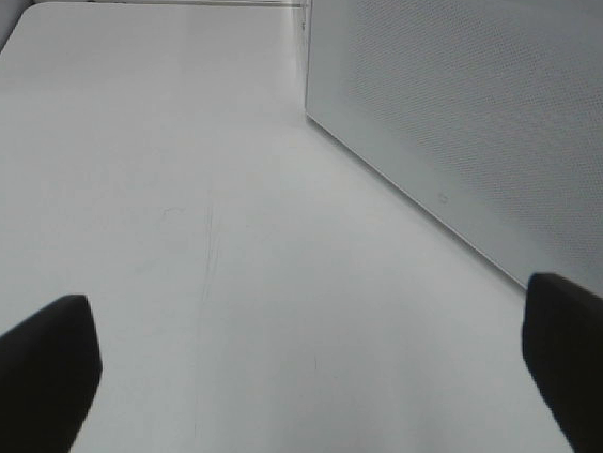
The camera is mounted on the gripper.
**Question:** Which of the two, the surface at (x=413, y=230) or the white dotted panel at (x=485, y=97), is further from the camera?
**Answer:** surface at (x=413, y=230)

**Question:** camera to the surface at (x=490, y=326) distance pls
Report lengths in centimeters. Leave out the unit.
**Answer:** 40.9

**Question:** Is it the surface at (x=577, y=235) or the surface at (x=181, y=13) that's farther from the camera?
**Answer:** surface at (x=181, y=13)

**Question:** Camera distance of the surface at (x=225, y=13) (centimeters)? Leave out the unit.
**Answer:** 67.4

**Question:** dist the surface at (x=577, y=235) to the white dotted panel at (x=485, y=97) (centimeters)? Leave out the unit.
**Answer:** 11.0

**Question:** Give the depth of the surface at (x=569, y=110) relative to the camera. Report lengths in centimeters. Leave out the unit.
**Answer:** 31.2

